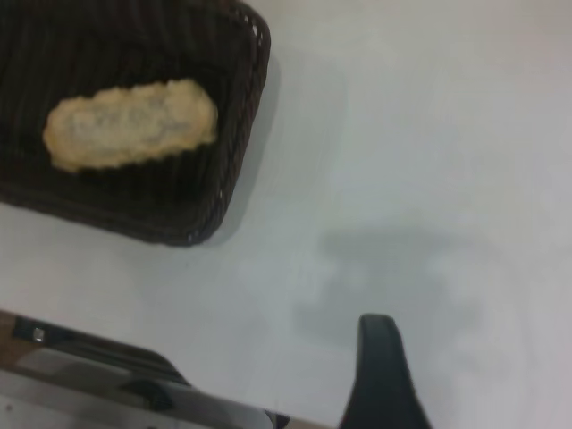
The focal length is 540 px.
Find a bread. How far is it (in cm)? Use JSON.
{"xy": [120, 127], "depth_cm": 46.2}
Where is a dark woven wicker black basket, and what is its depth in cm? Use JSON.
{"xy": [64, 48], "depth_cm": 51.6}
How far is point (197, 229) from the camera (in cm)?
41.3
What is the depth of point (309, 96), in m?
0.517
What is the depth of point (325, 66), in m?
0.518
